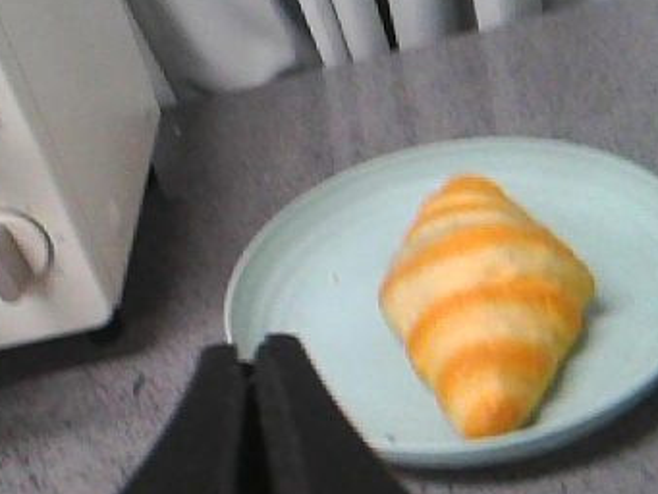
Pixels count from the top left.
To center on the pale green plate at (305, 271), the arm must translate right.
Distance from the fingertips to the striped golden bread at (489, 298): 252 mm.
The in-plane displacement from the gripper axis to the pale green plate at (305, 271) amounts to 28 mm to the right and 146 mm down.
